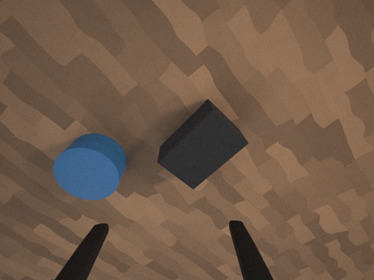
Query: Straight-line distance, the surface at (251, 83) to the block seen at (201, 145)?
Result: 0.075 meters
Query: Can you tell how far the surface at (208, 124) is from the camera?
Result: 0.169 meters
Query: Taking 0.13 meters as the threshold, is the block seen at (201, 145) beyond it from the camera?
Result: Yes
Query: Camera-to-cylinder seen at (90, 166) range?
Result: 0.187 meters
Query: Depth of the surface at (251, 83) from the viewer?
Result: 0.188 meters
